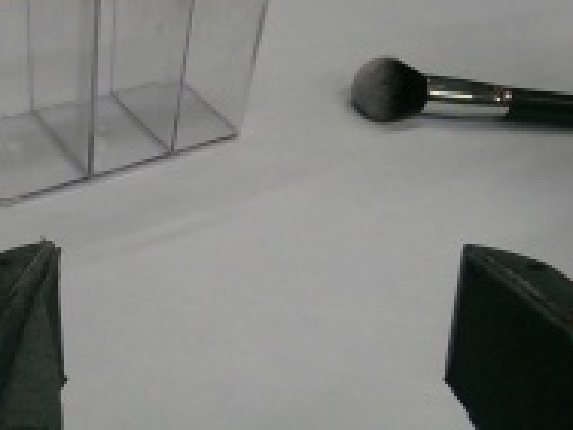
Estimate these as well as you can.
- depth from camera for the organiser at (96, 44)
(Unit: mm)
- The distance between the lens and the organiser at (96, 44) is 234mm.
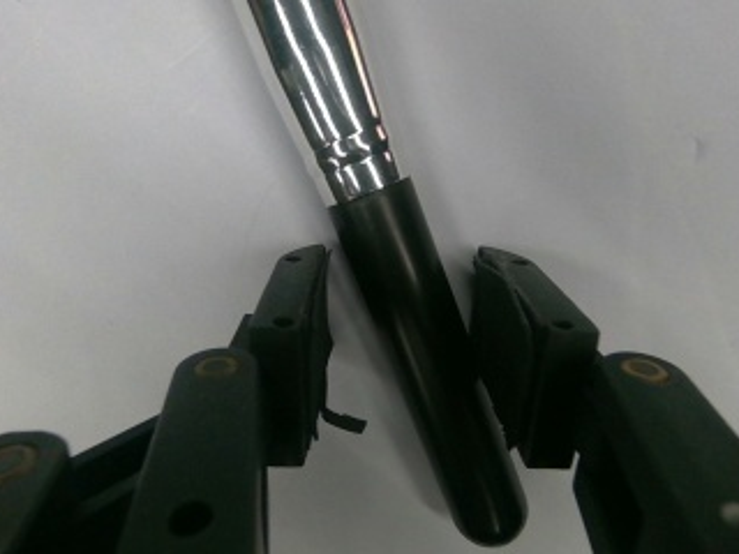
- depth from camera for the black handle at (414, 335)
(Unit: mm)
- The distance between the lens and the black handle at (414, 335) is 82mm.
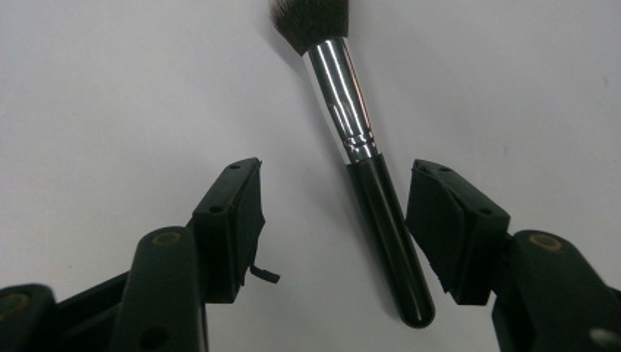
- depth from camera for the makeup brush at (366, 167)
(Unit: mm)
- The distance between the lens and the makeup brush at (366, 167) is 131mm.
